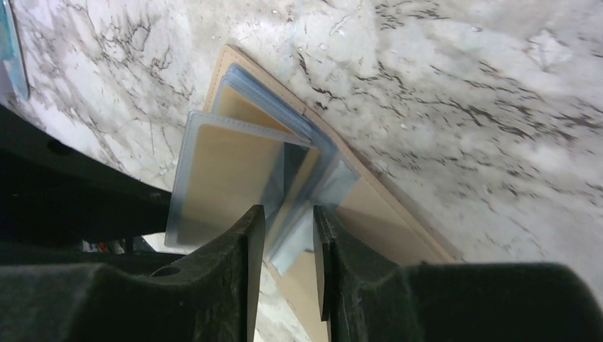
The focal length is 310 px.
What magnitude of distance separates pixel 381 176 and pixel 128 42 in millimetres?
215

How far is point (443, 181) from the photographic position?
12.0 cm

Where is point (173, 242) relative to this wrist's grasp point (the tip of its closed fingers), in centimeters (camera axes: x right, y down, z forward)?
(-6.4, 1.9, 1.7)

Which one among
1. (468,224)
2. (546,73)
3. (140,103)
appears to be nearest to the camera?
(546,73)

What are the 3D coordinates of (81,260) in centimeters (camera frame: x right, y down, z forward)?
(-8.4, 3.3, 11.5)

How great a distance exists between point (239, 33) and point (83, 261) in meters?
0.13

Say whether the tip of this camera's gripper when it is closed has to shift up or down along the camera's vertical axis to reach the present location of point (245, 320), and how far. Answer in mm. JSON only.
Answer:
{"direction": "down", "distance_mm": 24}

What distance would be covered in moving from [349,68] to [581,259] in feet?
0.35

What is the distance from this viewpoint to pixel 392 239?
5.43 inches

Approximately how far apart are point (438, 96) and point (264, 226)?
0.297 feet

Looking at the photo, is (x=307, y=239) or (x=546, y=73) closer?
(x=546, y=73)

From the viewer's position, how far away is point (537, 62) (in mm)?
92

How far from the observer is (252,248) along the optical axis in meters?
0.10

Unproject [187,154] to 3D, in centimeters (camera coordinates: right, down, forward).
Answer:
(-5.0, -0.8, 13.3)

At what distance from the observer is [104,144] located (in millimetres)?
321

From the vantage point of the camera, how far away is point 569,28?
0.281ft

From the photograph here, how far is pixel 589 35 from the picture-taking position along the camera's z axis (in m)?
0.08

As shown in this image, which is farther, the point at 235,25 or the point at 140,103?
the point at 140,103

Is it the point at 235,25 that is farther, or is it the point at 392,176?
the point at 235,25

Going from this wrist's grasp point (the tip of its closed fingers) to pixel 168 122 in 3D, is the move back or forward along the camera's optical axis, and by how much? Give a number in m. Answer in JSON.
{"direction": "forward", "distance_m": 0.080}

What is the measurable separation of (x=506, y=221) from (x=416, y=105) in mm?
53

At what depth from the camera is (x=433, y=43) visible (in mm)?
108

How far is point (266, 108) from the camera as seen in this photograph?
15.0cm

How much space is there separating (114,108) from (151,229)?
0.17 metres

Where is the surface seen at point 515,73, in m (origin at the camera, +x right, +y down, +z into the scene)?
(0.067, -0.031, 0.096)

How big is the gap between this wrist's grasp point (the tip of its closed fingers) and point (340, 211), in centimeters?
2.5

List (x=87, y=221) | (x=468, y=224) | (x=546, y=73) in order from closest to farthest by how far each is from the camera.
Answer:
(x=546, y=73) < (x=468, y=224) < (x=87, y=221)
